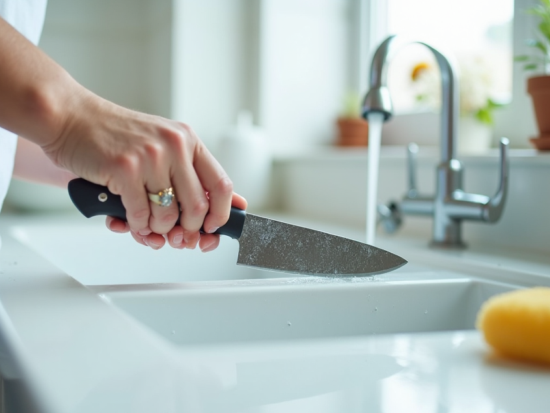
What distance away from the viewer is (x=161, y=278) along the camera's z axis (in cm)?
119

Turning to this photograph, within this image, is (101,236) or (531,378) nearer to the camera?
(531,378)

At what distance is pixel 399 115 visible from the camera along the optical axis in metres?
1.70

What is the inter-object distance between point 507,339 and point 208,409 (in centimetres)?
22

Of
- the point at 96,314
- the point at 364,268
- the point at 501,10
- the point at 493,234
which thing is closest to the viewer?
the point at 96,314

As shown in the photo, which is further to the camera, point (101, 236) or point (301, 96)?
point (301, 96)

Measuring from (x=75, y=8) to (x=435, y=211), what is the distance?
147cm

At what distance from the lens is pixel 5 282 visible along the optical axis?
0.66 m

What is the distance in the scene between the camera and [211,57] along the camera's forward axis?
189 cm

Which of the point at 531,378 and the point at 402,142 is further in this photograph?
the point at 402,142

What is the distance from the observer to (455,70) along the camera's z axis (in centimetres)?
102

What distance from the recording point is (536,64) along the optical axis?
3.72ft

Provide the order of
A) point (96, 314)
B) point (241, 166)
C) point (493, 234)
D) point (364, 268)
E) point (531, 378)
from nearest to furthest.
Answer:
point (531, 378) → point (96, 314) → point (364, 268) → point (493, 234) → point (241, 166)

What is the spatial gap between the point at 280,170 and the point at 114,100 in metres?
0.69

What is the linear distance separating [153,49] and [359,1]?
66cm

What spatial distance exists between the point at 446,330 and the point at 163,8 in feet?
4.87

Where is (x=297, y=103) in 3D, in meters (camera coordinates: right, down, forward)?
(0.06, -0.30, 1.90)

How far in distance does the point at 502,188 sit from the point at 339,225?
50 cm

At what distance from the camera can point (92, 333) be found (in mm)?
479

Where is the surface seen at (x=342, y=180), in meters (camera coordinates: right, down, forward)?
(0.16, -0.06, 1.51)

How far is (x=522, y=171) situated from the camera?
1021 millimetres

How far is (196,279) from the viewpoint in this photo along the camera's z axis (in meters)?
1.20

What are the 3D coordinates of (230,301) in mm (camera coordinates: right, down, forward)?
(-46, 98, 664)
